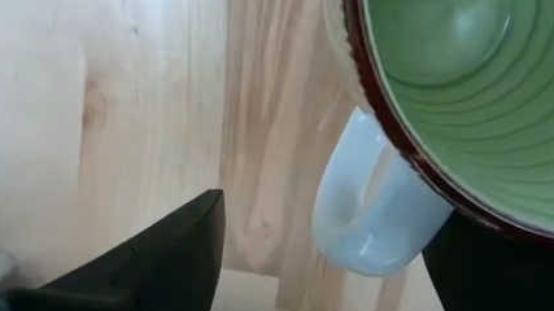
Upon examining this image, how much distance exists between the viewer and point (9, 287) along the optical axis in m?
0.19

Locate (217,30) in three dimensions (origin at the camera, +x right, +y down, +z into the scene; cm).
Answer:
(-2.3, -4.8, 15.8)

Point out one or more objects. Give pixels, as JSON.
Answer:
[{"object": "handle", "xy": [371, 206]}]

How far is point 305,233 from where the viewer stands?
0.18 meters

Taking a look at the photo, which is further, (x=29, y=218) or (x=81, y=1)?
(x=29, y=218)

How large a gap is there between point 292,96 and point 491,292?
106 millimetres

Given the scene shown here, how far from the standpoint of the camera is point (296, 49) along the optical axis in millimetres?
160

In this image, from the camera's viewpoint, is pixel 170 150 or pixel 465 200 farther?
pixel 170 150

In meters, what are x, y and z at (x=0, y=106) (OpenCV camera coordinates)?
(-0.110, -0.019, 0.165)

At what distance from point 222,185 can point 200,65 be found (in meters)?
0.05

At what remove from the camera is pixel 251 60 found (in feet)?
0.53

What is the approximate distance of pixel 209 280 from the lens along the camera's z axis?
9.2cm

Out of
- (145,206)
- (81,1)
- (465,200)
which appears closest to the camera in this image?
(465,200)

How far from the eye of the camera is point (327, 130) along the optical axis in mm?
169

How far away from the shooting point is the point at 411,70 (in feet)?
0.47

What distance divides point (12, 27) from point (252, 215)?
0.12 meters

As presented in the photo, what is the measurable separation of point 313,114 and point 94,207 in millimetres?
99

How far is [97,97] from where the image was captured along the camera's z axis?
0.17 meters
